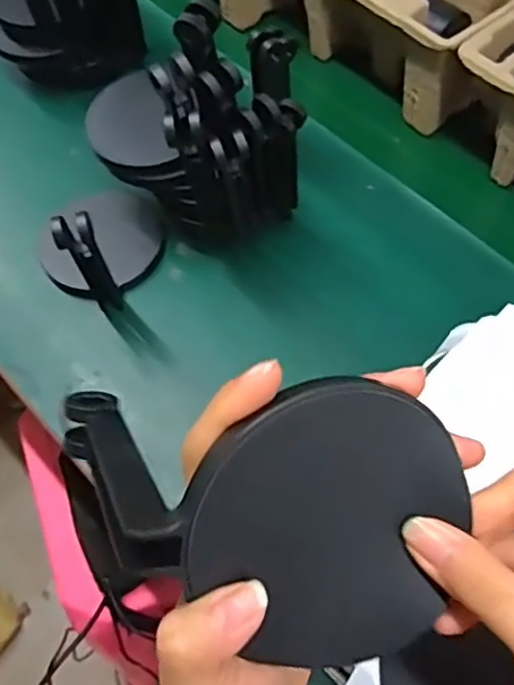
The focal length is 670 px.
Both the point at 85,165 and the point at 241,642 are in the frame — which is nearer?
the point at 241,642

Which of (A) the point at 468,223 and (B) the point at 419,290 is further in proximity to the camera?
(A) the point at 468,223

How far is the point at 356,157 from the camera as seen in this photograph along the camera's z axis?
57.3 centimetres

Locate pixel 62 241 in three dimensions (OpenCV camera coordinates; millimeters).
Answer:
(-125, -66, 447)

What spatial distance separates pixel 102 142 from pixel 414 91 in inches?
10.68

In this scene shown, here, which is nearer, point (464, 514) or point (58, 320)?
point (464, 514)

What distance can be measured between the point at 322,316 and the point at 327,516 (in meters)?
0.329

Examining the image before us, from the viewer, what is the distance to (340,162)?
57.5 cm

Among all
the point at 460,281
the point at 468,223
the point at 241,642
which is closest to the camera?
the point at 241,642

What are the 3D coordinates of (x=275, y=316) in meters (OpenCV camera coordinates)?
(0.016, -0.021, 0.543)

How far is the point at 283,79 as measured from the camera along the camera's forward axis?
52.0 cm

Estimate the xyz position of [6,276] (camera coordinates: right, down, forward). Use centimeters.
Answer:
(-20.5, -5.4, 57.0)

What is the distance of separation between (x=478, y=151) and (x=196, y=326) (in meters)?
0.299

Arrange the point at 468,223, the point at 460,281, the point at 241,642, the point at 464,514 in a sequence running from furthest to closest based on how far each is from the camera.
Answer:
1. the point at 468,223
2. the point at 460,281
3. the point at 464,514
4. the point at 241,642

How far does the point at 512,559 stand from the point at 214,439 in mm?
122

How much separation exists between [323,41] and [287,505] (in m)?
0.545

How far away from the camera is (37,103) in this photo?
0.648 meters

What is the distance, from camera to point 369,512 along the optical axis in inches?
8.94

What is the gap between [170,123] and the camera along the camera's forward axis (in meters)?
0.410

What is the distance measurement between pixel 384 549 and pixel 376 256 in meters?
0.362

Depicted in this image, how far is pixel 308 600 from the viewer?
22.2 centimetres

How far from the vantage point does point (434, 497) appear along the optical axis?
228 mm

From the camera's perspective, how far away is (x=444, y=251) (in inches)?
21.55
